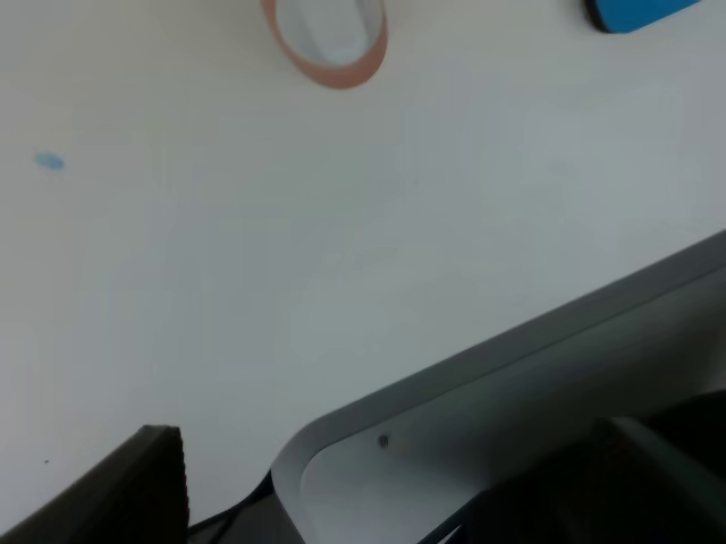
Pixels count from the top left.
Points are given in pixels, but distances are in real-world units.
<question>How far from pixel (x=531, y=25) is pixel (x=407, y=258)? A rough figure will do. Write numbers in words.</question>
<answer>Four inches</answer>
<question>What's the camera depth reading for pixel (x=413, y=65)? A rough figure will do. Write numbers in words.</question>
<answer>Eleven inches</answer>
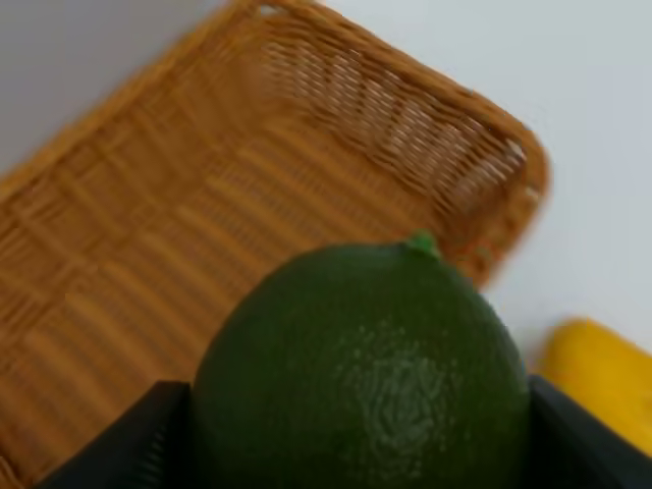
<question>How far from pixel (x=340, y=167) is pixel (x=11, y=67)? A rough figure will do. Write numbers in words.</question>
<answer>Six inches</answer>
<question>What's the camera depth reading for pixel (x=448, y=85)? A rough figure will do. Write numbers in words.</question>
<answer>Eleven inches</answer>
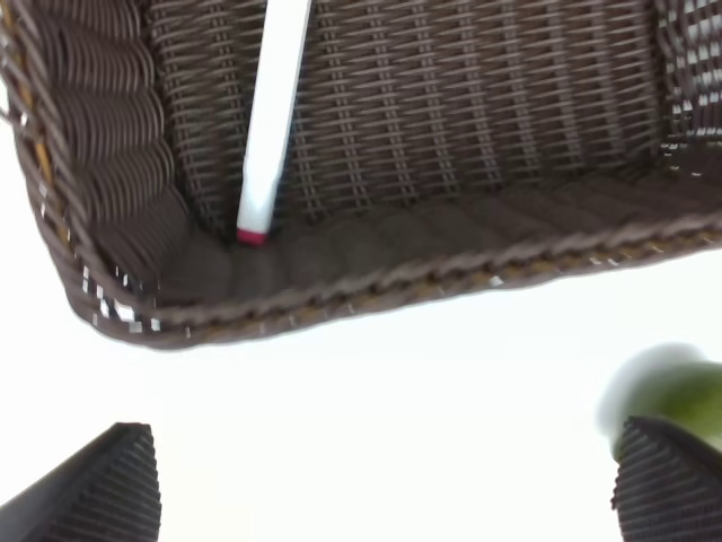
<question>How far from pixel (x=212, y=101) is pixel (x=398, y=96)? A rough figure will do. Write numbers in words.</question>
<answer>Three inches</answer>
<question>What's the camera depth reading for pixel (x=345, y=427)? A rough figure will do. Write numbers in words.</question>
<answer>Twelve inches</answer>
